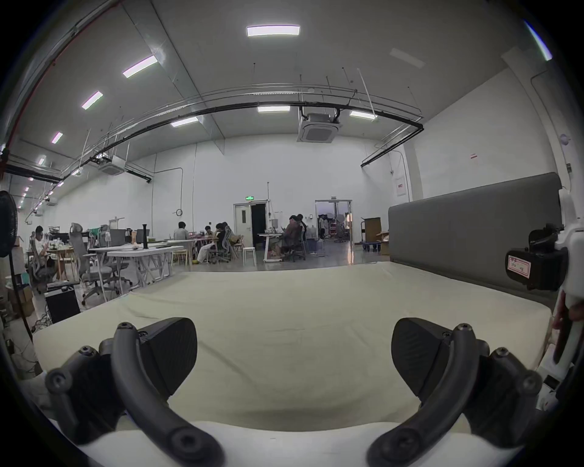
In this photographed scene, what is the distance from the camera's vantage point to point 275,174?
722.1cm

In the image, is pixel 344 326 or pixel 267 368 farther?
pixel 344 326

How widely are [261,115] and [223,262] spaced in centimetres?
557.9

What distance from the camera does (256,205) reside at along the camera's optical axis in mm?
7203

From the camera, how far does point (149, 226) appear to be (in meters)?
6.591

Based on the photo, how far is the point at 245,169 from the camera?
709.6 centimetres

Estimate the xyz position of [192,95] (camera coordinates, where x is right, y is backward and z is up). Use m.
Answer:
(-3.120, -3.642, 4.314)

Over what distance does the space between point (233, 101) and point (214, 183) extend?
3.630 meters

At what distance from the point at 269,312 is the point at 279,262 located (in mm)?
3864

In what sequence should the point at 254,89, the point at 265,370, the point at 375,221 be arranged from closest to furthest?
1. the point at 265,370
2. the point at 254,89
3. the point at 375,221

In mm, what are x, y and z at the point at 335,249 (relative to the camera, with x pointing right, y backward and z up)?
(1675, -6513, -592)

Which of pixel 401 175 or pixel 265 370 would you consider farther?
pixel 401 175

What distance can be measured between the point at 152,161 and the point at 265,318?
10.117m

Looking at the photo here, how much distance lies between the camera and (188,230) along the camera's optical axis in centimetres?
684.3

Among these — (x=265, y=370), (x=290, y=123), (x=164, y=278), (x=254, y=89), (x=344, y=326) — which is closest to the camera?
(x=265, y=370)

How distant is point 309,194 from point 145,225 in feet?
22.189

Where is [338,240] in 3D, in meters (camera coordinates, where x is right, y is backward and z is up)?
(2.090, -7.645, -0.297)

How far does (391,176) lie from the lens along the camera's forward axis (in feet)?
24.733

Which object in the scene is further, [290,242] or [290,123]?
[290,123]

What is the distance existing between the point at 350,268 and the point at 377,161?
8.189m

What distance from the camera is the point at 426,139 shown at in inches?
212.79

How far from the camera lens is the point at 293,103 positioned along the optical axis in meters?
3.270

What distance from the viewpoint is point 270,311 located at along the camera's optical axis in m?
0.671
